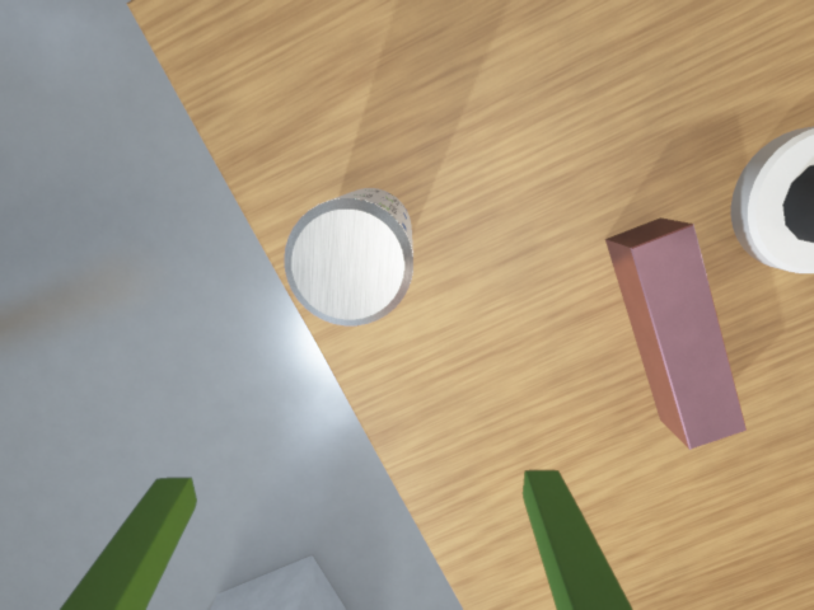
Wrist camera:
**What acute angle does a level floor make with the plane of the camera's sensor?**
~15°.

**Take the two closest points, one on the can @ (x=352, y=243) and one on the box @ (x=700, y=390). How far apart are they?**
~0.13 m.

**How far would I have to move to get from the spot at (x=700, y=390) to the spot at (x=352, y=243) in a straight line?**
~0.25 m.

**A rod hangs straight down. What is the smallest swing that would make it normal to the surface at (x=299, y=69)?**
~0°.

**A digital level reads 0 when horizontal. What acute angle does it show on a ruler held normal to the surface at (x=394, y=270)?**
~90°.

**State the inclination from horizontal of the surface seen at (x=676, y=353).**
~0°.

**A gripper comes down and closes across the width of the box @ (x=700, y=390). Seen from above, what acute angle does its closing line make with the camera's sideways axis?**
~22°.

